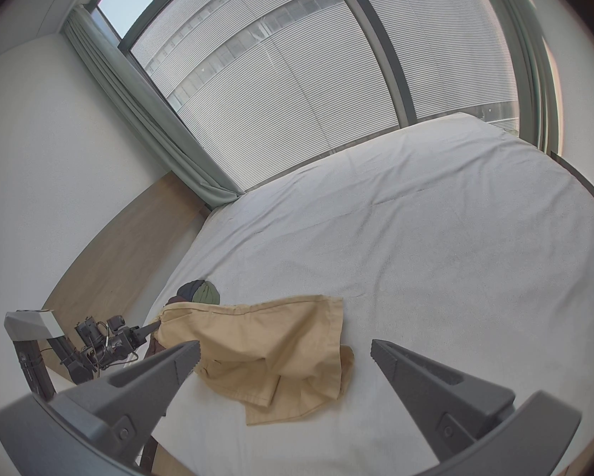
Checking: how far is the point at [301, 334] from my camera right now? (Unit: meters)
0.313 m
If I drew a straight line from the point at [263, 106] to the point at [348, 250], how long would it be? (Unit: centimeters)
113.4 cm
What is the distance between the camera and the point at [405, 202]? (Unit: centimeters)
50.3 cm
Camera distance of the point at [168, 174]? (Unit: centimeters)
118.7 cm
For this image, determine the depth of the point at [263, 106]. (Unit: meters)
1.069 m
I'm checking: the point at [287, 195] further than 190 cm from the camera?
nope
